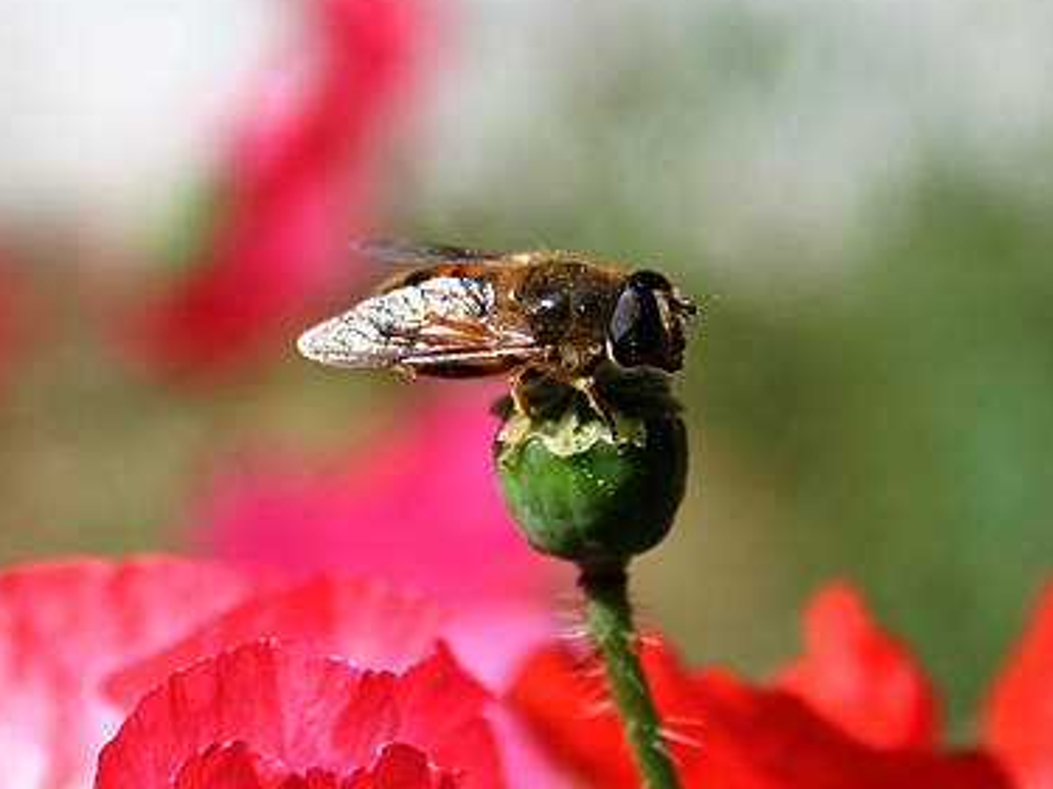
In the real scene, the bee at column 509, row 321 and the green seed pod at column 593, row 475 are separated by 0.01 m, point to point.
